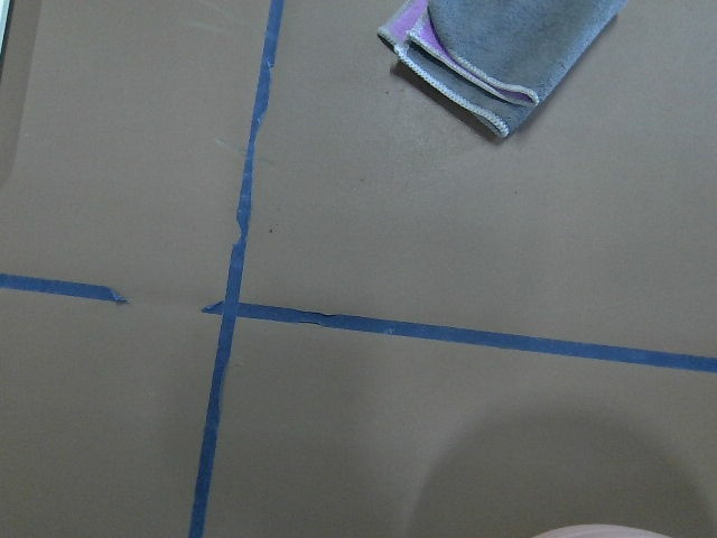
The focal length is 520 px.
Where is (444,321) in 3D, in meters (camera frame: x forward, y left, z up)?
(0.356, -0.058, -0.037)

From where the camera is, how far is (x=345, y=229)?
0.365 metres

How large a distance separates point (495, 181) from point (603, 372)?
0.150 m

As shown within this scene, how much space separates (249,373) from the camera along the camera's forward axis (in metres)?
0.356

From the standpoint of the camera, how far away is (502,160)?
0.367 m

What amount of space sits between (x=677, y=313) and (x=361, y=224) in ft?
0.736

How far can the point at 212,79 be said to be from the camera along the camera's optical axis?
37.9 cm

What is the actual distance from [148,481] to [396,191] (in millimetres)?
261

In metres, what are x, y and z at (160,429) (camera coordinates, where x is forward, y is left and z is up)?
(0.353, 0.136, -0.111)

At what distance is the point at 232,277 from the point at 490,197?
7.45 inches

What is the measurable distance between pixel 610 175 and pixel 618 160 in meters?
0.012

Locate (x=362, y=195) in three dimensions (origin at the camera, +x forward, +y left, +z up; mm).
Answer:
(367, -2, 51)

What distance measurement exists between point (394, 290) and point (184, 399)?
163 millimetres

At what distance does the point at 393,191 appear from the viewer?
36.7cm

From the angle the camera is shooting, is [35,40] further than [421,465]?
Yes

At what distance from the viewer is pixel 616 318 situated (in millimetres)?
353

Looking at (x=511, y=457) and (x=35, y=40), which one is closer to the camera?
(x=511, y=457)

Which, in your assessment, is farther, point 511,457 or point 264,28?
point 264,28

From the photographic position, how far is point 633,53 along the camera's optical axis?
37.2 centimetres

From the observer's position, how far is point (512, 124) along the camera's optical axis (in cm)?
35.9

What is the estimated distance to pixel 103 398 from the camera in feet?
1.170
